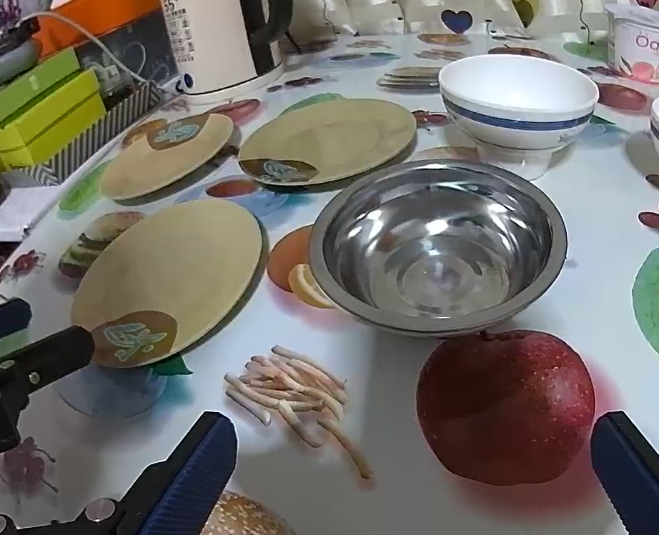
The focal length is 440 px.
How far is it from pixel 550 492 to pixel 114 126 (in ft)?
2.124

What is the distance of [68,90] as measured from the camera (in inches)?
19.95

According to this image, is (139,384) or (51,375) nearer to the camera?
(51,375)

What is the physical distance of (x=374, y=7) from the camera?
62.2cm

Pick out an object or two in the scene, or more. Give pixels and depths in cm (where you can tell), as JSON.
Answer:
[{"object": "yogurt cup", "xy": [647, 42], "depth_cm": 36.8}, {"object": "far-middle plate", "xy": [329, 142], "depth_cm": 36.8}, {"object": "electric kettle", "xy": [222, 13], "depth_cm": 46.6}, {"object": "large white bowl", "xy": [515, 103]}, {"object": "steel bowl", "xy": [440, 249], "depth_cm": 24.9}]

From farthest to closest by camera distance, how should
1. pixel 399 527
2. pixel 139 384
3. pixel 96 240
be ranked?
1. pixel 96 240
2. pixel 139 384
3. pixel 399 527

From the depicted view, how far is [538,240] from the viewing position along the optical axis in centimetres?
20.7

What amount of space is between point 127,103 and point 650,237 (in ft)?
2.135

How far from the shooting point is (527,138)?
0.801ft

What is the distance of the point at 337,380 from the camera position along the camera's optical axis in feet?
0.688

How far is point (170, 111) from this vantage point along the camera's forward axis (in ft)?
1.839

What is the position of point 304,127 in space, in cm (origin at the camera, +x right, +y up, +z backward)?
(-2.6, 12.8, -39.1)

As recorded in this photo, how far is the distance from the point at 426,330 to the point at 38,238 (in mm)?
431

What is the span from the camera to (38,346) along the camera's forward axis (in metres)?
0.158

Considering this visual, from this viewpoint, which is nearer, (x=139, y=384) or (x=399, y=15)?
(x=139, y=384)

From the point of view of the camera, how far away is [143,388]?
23.2 centimetres

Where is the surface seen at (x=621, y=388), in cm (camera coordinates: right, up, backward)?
(13.5, -5.6, -16.7)

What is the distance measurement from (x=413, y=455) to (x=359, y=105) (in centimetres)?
32.3
